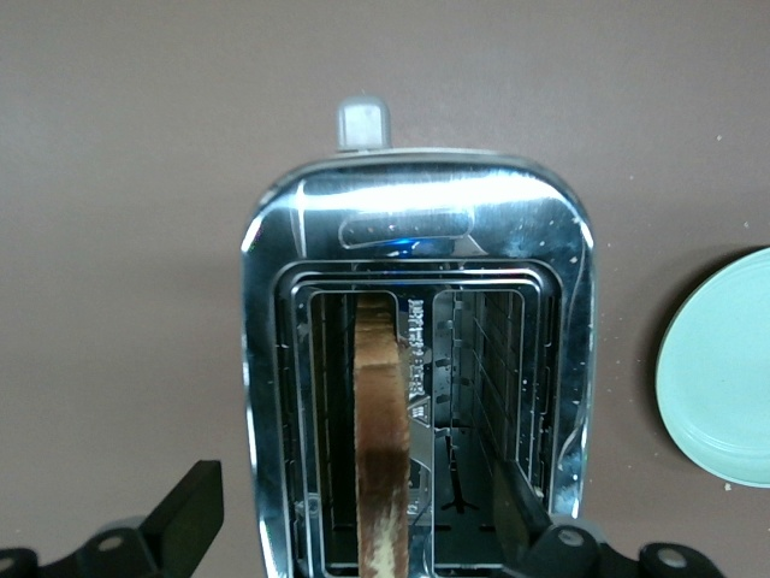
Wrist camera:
As seen by the hand camera, should the hand move up or down to line up on the toaster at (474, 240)?
Answer:
up
What's the straight-line gap from fingertip to the pale green plate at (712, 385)? I need it in centimetres. A rough figure will do.
Answer:
35 cm
Please say whether the toaster lies to the right of the robot's hand.
Answer:
yes
Determine the axial distance between the fingertips and the toaster. I need it in centimetres. A rough figure will do.
Answer:
3 cm
